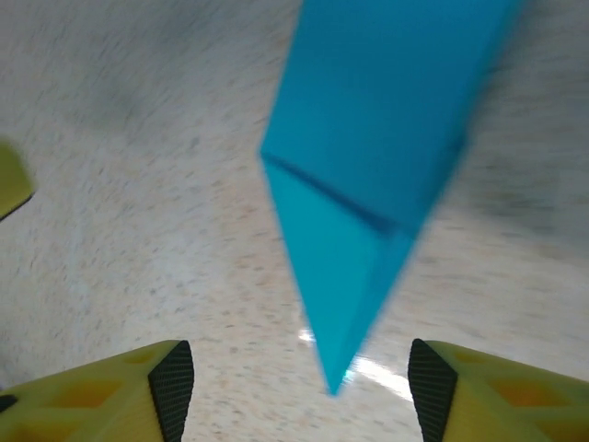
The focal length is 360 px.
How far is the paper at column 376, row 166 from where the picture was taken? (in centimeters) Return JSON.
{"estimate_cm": 15.6}
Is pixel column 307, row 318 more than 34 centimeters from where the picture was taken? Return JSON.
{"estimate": false}
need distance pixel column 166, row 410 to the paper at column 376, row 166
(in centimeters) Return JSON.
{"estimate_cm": 12.0}
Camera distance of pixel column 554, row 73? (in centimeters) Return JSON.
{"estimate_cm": 12.8}
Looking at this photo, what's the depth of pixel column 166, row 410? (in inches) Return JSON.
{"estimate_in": 3.0}
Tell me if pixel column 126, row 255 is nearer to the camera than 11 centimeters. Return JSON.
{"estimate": false}
